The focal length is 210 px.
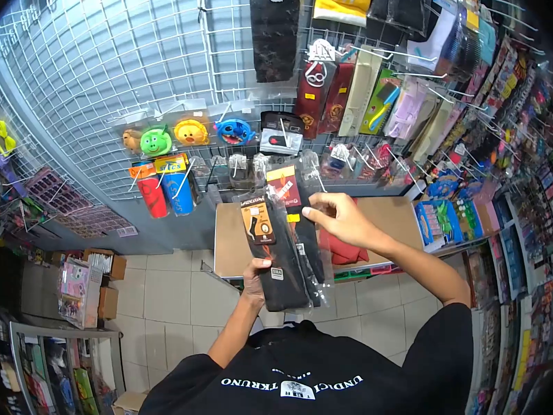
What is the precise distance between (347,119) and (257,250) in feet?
1.250

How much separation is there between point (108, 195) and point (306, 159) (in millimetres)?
837

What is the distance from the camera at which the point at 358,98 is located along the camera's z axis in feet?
1.401

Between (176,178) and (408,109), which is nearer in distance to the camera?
(408,109)

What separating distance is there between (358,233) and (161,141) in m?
0.512

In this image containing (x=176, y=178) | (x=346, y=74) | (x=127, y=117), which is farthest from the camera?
(x=176, y=178)

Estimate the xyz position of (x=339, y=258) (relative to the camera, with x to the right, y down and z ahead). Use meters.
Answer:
(0.231, 0.185, 0.740)

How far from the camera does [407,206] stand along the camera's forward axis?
89.7 centimetres

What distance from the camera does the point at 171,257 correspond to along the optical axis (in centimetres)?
143.3

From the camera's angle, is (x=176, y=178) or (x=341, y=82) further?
(x=176, y=178)

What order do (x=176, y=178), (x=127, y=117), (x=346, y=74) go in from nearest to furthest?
(x=346, y=74), (x=127, y=117), (x=176, y=178)

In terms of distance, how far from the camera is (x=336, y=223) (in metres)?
0.300

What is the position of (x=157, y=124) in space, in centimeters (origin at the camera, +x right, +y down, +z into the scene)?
(-30.9, -22.0, 46.6)

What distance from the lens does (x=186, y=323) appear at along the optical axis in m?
1.224

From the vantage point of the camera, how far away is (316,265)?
0.350 m

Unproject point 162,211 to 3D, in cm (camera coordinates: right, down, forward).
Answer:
(-38.9, 1.4, 65.2)

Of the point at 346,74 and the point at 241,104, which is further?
the point at 241,104

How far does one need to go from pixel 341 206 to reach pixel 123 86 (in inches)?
21.16

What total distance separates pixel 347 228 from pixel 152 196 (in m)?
0.616

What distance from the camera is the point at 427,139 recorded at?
20.07 inches

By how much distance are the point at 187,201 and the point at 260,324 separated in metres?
0.995

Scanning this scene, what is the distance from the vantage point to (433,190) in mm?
773

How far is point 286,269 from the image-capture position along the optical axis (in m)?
0.341
